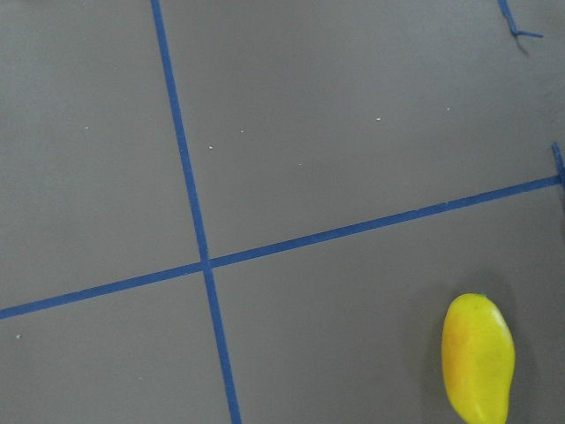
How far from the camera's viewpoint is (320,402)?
41.0cm

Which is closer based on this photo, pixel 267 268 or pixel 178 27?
pixel 267 268

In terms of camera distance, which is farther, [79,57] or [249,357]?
[79,57]

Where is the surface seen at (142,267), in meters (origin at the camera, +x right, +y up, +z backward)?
(-0.148, -0.055, -0.432)

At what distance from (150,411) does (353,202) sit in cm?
29.7

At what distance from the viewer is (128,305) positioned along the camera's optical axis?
1.406 ft

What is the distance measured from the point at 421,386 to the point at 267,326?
0.539ft

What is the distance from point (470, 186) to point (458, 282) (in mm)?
102

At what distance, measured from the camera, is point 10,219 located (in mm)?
444

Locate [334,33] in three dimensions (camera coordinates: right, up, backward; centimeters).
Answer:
(5.8, 20.6, -46.5)

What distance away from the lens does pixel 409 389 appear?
40.9cm

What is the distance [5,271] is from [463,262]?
1.582 feet

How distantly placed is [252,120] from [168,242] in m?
0.161

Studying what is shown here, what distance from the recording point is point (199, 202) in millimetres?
440

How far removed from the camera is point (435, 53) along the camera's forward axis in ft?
1.508

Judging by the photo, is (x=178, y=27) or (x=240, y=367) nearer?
(x=240, y=367)

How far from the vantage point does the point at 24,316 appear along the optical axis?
42.9 cm

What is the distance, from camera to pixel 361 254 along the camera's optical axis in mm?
428

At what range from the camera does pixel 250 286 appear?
1.398 ft

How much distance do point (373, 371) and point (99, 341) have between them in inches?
11.12

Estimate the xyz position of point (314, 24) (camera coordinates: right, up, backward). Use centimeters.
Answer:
(3.6, 21.6, -46.7)
